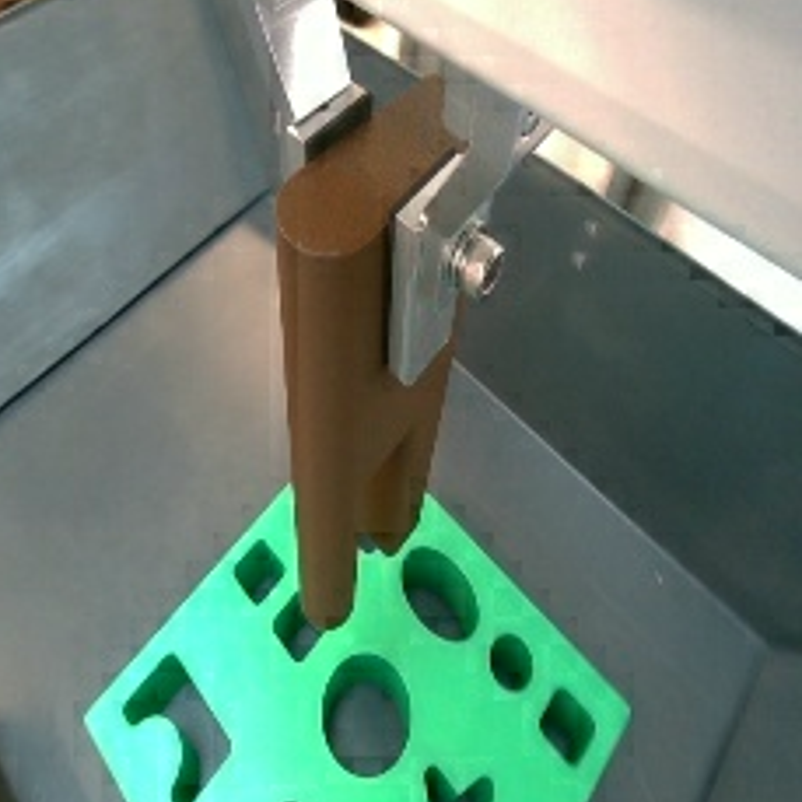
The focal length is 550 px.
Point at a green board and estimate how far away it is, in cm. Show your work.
Location: (495, 709)
Opposite edges: (120, 679), (600, 679)
Apparent span = 600 - 120 = 480 px
Actual span ≈ 29.0 cm
Depth = focal length · actual span / apparent span = 550 · 29.0 / 480 = 33.2 cm
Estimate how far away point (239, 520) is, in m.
0.428
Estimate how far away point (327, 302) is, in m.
0.113
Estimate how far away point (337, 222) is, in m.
0.110
